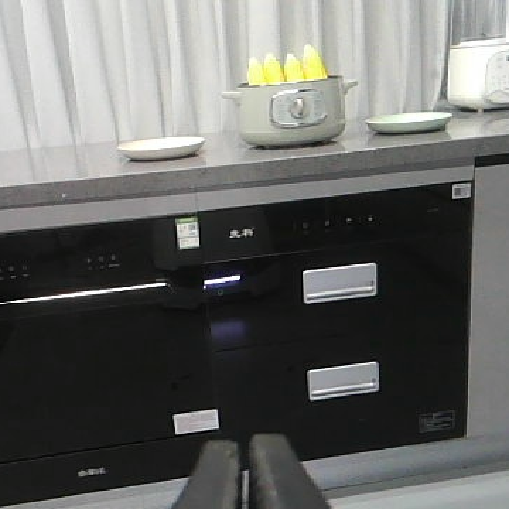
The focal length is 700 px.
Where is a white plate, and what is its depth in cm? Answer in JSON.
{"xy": [164, 147], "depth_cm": 151.7}
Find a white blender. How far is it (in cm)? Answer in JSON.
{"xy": [491, 41], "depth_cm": 183.4}
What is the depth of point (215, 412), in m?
1.583
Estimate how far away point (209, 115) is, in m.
1.971
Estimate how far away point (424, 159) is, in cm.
144.1
